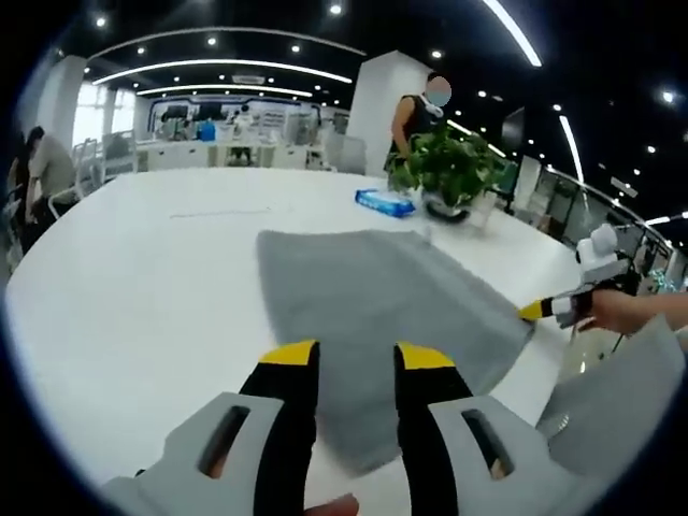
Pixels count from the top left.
**Give me the depth of the point at column 253, row 114.**
4506 millimetres.

**How far back from the point at column 338, row 155 is the point at column 342, row 62 along the optical axis?**
1160 millimetres.

**Tell me whether the point at column 500, row 346 is closer to the camera than the point at column 371, row 262. Reply YES or NO.**
YES.

**What distance is the point at column 385, row 253 from the camera at?**
413 millimetres.

**Depth of the point at column 269, row 243 from the viewer?**
362 millimetres.

